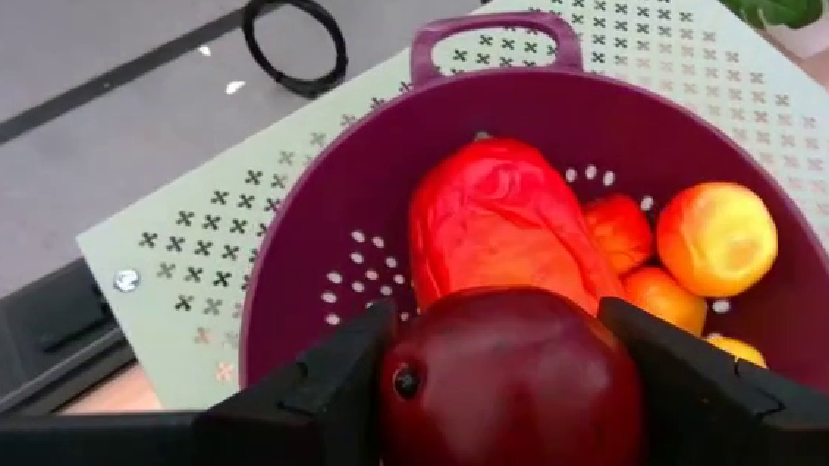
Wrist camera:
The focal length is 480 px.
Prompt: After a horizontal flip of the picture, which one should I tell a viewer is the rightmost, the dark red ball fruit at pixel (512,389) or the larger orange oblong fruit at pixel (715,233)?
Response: the dark red ball fruit

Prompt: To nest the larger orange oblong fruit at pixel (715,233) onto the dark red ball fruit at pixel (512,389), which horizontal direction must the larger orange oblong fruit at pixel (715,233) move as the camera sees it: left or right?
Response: left

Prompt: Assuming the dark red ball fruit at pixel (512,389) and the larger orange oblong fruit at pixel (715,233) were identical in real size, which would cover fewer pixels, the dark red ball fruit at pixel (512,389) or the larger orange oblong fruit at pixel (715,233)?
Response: the larger orange oblong fruit

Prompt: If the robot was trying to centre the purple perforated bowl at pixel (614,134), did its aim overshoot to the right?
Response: no

